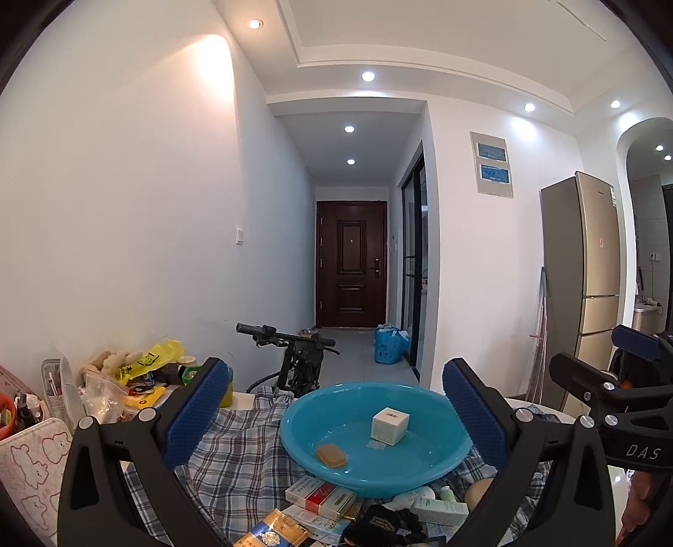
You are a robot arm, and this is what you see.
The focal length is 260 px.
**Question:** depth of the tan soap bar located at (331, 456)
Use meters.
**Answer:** 0.405 meters

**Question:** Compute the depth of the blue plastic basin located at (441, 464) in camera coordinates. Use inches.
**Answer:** 10.7 inches

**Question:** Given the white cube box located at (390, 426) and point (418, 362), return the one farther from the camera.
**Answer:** point (418, 362)

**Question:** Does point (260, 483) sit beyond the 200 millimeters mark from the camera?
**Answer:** yes

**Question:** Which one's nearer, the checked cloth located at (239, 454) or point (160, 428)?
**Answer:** point (160, 428)

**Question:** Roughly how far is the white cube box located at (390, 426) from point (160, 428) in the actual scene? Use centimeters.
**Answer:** 49.6 centimeters

